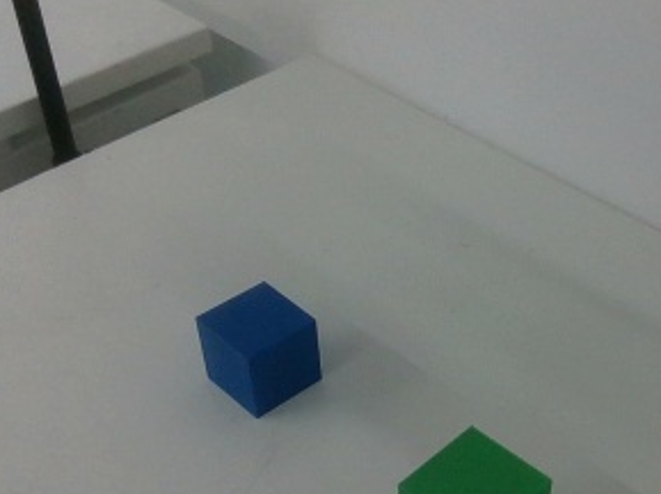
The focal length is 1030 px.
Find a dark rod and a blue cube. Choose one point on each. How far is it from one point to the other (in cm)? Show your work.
Dark rod: at (60, 124), depth ≈ 85.7 cm
Blue cube: at (259, 332), depth ≈ 59.6 cm
Offset in the image plane ≈ 28.0 cm
Depth offset = 85.7 − 59.6 = 26.1 cm
Total distance = √(offset in the image plane² + depth offset²) = √(28.0² + 26.1²) = 38.3 cm
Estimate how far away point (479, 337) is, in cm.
68.5
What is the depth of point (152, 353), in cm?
65.6
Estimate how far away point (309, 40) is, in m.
0.950
